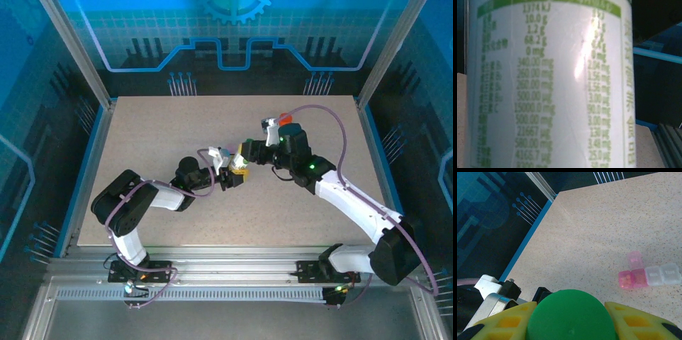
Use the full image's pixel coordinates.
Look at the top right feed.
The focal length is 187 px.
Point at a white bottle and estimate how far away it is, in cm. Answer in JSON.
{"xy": [550, 90], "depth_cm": 4.4}
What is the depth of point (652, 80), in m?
0.58
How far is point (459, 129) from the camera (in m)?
0.40
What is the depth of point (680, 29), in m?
0.51
